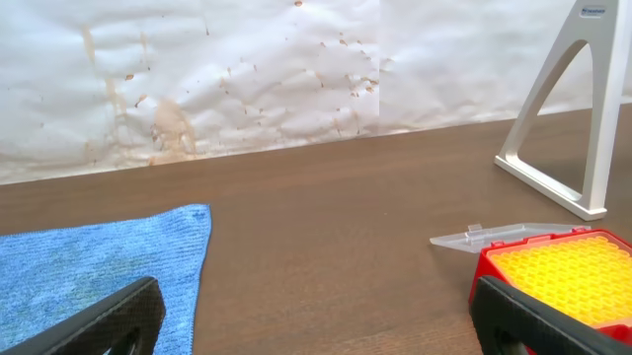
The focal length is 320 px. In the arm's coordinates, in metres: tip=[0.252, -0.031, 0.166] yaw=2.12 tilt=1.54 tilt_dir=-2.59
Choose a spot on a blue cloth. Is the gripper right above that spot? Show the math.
Blue cloth: at (66, 266)
Spot straight below the gripper: below the picture
Offset right in the picture ≈ -0.295 m
Offset up in the picture ≈ 0.179 m
Picture right, in the arm's axes = (cos(yaw), sin(yaw)) = (cos(2.12), sin(2.12)) = (-0.522, 0.853)
Picture up, in the arm's axes = (-sin(yaw), cos(yaw)) = (-0.853, -0.522)
Move = offset right × picture right + offset up × picture up = -0.295 × (-0.522, 0.853) + 0.179 × (-0.853, -0.522) = (0.001, -0.345) m
Goal = tip + move = (0.252, -0.031) + (0.001, -0.345) = (0.253, -0.376) m
Length of the move = √(0.001² + (-0.345)²) = 0.345 m
Lined up (within 0.02 m)? 0.345 ≥ 0.02, so no
